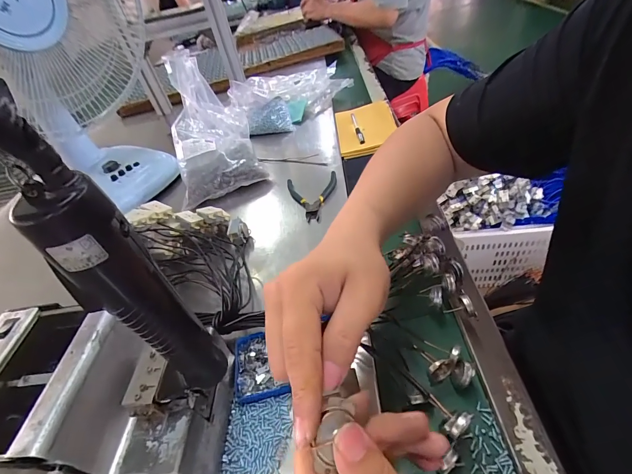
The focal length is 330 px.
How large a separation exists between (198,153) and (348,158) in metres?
0.297

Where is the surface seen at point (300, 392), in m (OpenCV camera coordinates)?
(-0.008, 0.079, 0.168)

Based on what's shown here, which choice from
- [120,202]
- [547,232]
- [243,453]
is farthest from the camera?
[547,232]

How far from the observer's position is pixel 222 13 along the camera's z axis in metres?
0.876

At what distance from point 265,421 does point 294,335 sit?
7.64 inches

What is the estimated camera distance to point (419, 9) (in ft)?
4.516

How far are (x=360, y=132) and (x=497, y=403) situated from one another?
0.583m

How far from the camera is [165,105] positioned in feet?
3.458

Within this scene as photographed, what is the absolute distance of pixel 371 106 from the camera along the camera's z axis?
0.837m

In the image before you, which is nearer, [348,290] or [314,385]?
[314,385]

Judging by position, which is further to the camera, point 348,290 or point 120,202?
point 120,202

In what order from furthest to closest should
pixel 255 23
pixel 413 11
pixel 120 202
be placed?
1. pixel 255 23
2. pixel 413 11
3. pixel 120 202

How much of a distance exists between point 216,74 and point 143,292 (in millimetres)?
1057

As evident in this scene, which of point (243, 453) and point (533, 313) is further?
point (533, 313)

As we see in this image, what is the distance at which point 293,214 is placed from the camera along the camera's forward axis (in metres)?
0.565

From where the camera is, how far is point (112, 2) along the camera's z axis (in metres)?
0.846

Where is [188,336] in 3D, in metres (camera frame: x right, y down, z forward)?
(-0.094, 0.074, 0.244)

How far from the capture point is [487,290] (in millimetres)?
1227

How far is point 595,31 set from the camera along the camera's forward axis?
235mm

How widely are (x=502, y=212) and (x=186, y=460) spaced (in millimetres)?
1122

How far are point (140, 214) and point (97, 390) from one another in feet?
0.890

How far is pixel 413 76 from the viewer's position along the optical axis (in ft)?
5.134

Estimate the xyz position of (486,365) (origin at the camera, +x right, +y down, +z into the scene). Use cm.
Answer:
(17.7, 13.3, 34.2)
